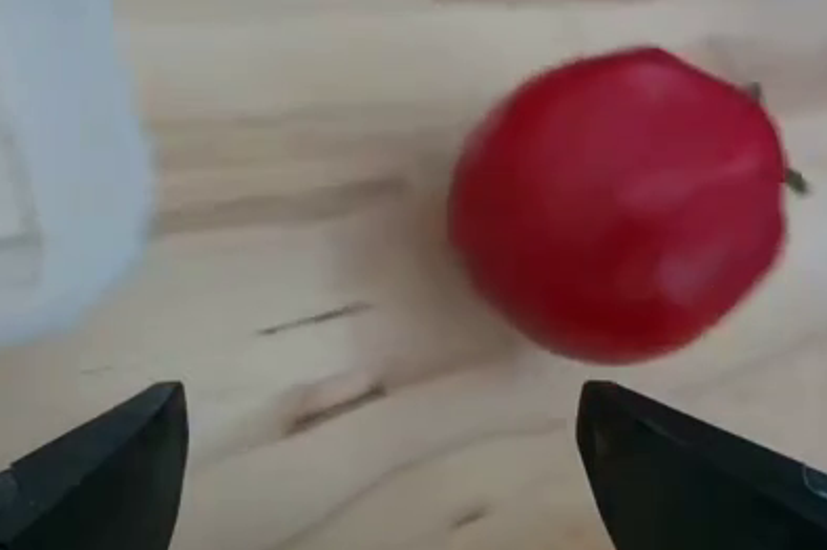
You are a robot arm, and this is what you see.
Question: how wide would u say the round red toy tomato is
[1] 0.062 m
[2] 0.091 m
Answer: [1] 0.062 m

Question: Camera-to-round red toy tomato range?
[1] 0.410 m
[2] 0.278 m
[3] 0.188 m
[4] 0.128 m
Answer: [4] 0.128 m

